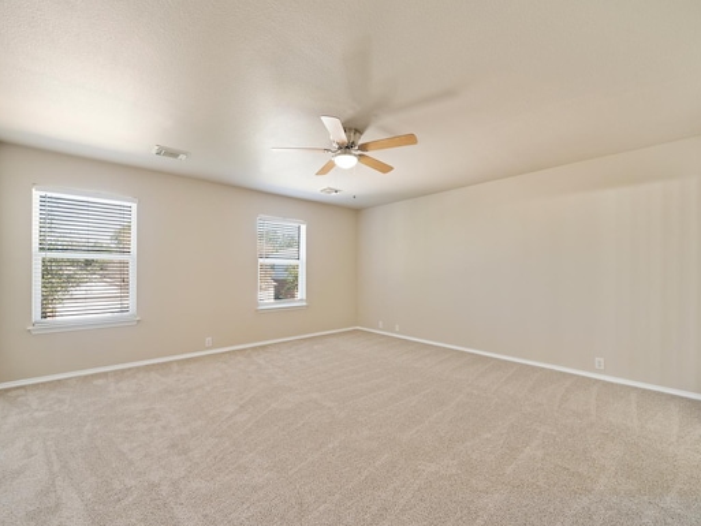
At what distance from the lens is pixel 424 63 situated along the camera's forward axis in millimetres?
2049

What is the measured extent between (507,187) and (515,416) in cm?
310

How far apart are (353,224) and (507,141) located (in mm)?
3854

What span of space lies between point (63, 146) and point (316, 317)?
4223mm

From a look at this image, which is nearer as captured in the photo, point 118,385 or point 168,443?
point 168,443

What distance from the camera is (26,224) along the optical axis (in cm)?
352

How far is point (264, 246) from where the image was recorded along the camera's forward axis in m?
5.49

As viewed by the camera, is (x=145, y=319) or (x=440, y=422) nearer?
(x=440, y=422)

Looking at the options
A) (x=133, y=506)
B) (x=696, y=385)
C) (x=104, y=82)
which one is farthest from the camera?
(x=696, y=385)

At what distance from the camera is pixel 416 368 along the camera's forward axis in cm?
409

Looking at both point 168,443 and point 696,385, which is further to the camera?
point 696,385

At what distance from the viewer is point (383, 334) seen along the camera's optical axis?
6167 millimetres

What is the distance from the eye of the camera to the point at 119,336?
4.04 meters

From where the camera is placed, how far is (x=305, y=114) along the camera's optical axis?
270 centimetres

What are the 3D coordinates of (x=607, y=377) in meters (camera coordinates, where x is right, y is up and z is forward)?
(2.93, -1.31, 3.59)

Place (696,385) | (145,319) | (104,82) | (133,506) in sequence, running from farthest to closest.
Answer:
(145,319) → (696,385) → (104,82) → (133,506)

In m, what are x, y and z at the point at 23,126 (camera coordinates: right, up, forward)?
(-2.98, 1.24, 3.02)

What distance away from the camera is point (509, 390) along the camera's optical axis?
11.0 ft

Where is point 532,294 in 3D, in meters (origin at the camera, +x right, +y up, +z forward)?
(2.44, -0.43, 4.26)

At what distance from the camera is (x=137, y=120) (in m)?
2.89

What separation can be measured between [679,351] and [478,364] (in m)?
1.98

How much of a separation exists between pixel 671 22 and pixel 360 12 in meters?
1.64

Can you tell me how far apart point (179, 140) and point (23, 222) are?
6.41 feet
